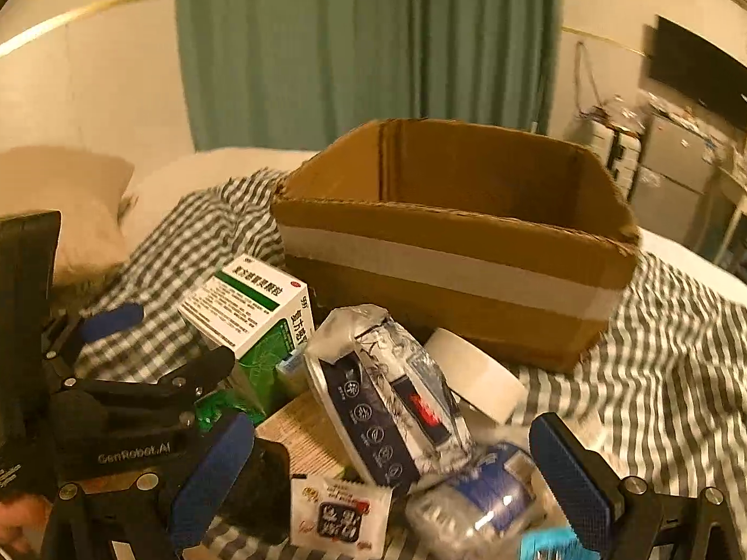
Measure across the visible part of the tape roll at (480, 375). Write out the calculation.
Real size ~ 3.5 cm
Opposite edges: (459, 396), (488, 355)
Apparent size = sqrt((488 - 459)**2 + (396 - 355)**2) = 50 px
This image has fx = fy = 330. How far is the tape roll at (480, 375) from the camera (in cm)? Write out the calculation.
Depth = focal length * real size / apparent size = 330 * 3.5 / 50 = 23.1 cm
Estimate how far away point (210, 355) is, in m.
0.155
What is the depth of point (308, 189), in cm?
29.1
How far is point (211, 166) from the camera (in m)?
0.709
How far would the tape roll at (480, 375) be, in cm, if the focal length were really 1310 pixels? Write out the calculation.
Depth = focal length * real size / apparent size = 1310 * 3.5 / 50 = 91.7 cm
